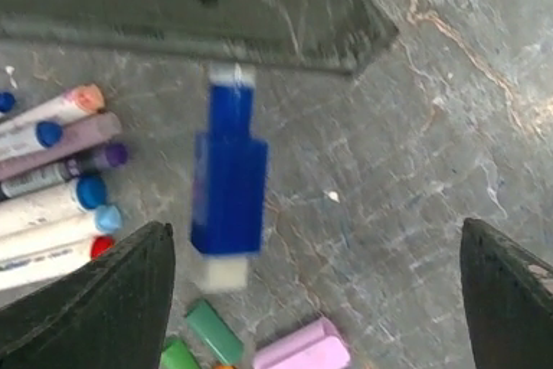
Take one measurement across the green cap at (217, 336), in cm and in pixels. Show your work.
Physical span ≈ 3.2 cm
Edge pixels: (193, 308), (238, 360)
Span in the image = √((238 - 193)² + (360 - 308)²) = 69 px
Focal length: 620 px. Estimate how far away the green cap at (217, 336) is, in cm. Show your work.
Depth = focal length × physical span / span in the image = 620 × 3.2 / 69 = 28.8 cm
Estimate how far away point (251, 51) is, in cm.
11.2
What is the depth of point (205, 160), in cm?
12.0
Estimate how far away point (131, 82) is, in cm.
26.4
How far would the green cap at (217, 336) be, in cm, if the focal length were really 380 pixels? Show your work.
Depth = focal length × physical span / span in the image = 380 × 3.2 / 69 = 17.6 cm
